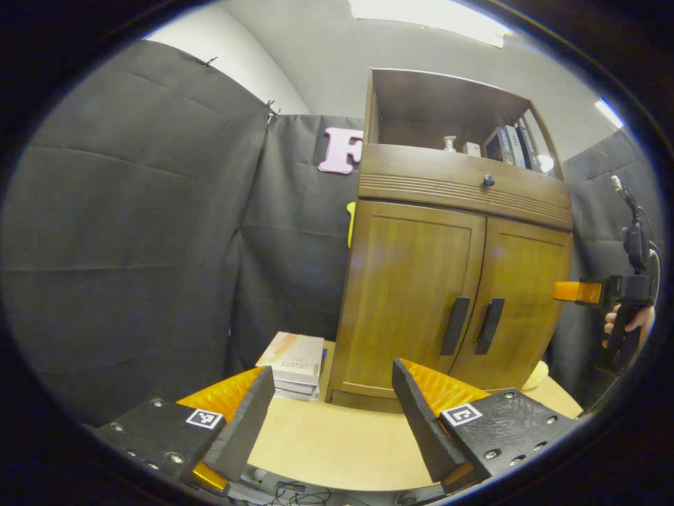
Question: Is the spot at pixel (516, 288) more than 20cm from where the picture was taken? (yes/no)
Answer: Yes.

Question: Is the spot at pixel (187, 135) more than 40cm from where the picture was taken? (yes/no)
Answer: Yes.

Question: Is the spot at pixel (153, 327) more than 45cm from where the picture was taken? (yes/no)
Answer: Yes.

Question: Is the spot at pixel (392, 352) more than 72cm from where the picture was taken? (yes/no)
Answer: No.

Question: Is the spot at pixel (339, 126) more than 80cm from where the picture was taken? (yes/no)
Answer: Yes.

